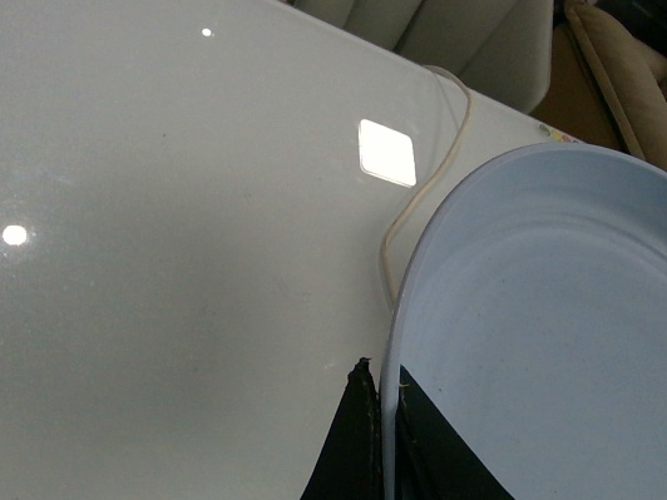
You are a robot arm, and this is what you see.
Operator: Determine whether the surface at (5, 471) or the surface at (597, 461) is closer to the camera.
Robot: The surface at (597, 461)
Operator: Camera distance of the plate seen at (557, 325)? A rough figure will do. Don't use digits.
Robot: Fifteen centimetres
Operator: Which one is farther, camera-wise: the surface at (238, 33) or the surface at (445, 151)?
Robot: The surface at (445, 151)
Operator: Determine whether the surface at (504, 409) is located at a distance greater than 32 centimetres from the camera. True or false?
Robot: False
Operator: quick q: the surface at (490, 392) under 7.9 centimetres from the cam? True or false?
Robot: False
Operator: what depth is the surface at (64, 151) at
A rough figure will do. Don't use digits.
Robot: Thirty-nine centimetres
